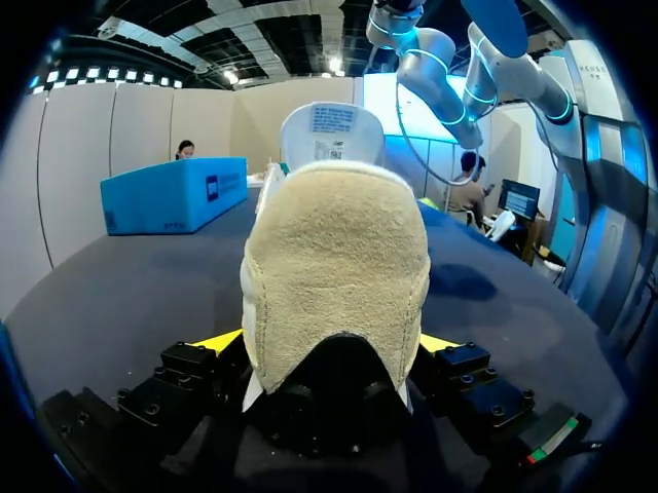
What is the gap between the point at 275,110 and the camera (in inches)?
81.74

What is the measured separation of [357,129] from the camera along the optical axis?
14.8 centimetres

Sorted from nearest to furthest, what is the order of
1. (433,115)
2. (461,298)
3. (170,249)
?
(461,298) → (170,249) → (433,115)

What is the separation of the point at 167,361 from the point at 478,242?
1.647 feet

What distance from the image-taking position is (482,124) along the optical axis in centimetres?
165.4

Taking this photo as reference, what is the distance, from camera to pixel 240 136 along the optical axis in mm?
2244

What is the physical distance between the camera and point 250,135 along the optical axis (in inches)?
87.77

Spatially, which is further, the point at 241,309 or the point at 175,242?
the point at 175,242

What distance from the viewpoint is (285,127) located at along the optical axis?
0.13 metres

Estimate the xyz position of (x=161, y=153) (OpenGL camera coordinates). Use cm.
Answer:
(-173.5, 103.5, -162.0)

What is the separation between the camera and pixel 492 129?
1.66m

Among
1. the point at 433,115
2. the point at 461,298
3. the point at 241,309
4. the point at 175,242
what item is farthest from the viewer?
the point at 433,115

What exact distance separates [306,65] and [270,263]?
5.61 meters

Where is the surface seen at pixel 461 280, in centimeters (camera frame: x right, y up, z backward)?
(17.2, -3.7, -23.9)

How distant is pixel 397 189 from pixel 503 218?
4.071ft

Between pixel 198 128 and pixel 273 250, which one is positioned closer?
pixel 273 250

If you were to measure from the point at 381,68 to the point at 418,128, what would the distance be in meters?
3.00

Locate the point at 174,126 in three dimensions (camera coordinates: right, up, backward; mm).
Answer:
(-1674, 1372, -1646)

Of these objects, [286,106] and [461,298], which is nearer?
[461,298]

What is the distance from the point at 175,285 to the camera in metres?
0.20

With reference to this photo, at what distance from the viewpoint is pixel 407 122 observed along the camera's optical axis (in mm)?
1564

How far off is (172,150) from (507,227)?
9.492 feet

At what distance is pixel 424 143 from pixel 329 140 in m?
2.15
